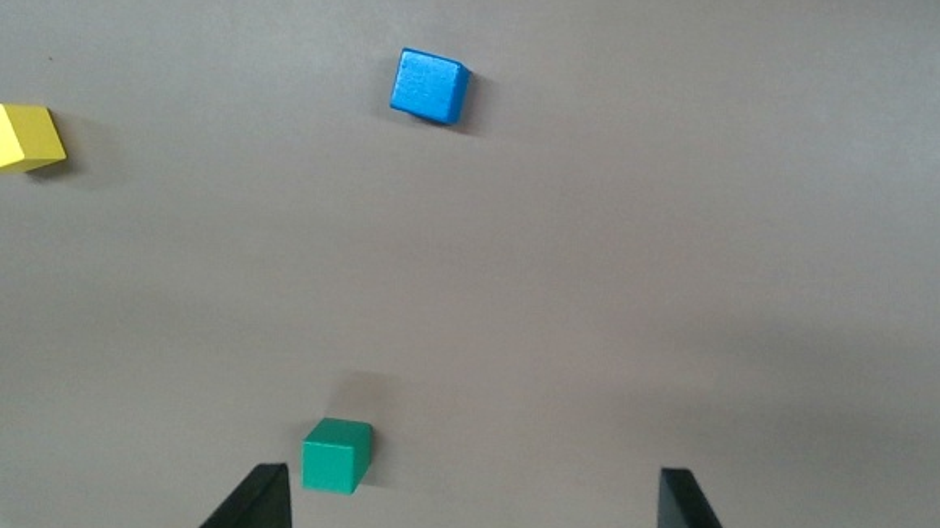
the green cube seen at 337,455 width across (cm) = 6.5
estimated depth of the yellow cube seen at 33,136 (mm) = 557
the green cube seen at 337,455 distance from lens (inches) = 22.4
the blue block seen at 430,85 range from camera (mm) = 504
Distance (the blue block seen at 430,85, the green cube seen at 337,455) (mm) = 340
